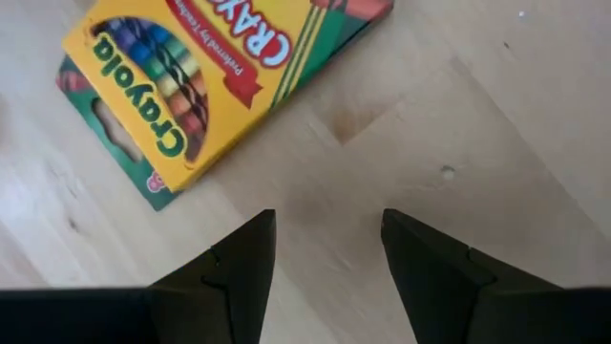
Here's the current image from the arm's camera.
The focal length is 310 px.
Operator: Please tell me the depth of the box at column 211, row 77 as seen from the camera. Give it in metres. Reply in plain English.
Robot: It's roughly 0.108 meters from the lens.
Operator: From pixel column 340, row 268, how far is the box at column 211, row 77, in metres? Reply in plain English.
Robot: Around 0.082 meters.
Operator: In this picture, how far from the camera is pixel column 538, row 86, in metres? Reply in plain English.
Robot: 0.096 meters, roughly.
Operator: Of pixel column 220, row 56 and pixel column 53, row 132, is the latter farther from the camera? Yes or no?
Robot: yes
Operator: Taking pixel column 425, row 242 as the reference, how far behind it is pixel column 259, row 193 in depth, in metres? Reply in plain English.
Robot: 0.035 meters farther.
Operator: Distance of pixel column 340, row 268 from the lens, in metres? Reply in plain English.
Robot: It's about 0.112 meters away.
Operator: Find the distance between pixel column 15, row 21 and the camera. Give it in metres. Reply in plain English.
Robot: Estimated at 0.126 meters.
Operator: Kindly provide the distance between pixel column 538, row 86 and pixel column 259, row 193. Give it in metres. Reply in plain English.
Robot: About 0.098 meters, straight-line.
